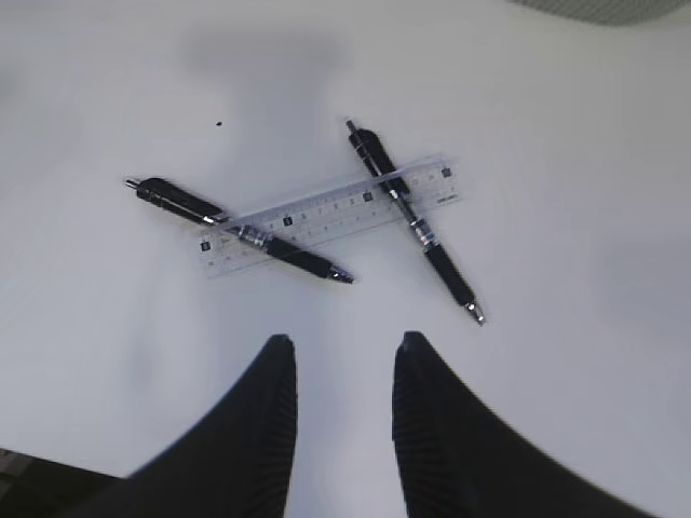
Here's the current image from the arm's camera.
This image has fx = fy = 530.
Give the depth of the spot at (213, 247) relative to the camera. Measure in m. I'd say 0.316 m.
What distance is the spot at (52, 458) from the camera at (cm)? 30.5 cm from the camera.
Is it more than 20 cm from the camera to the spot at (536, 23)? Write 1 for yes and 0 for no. 1
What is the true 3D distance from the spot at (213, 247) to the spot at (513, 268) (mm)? It comes to 180 mm.
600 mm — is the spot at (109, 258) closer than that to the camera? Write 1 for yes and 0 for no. 1
